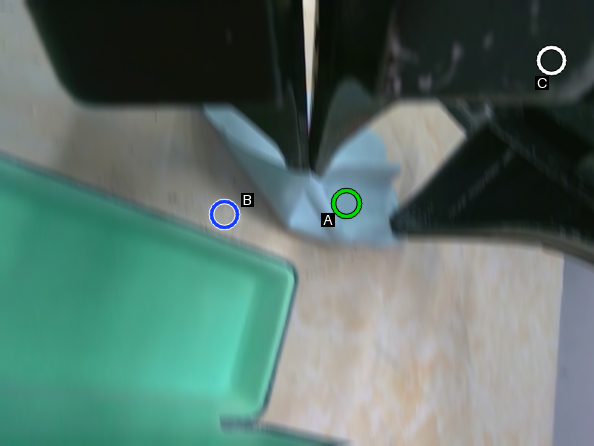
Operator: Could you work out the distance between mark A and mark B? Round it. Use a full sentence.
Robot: Measured in 3D, the distance from mark A to mark B is 7 cm.
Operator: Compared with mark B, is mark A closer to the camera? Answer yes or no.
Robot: No.
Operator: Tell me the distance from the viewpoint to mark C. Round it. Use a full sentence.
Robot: The range from the camera to mark C is 3 cm.
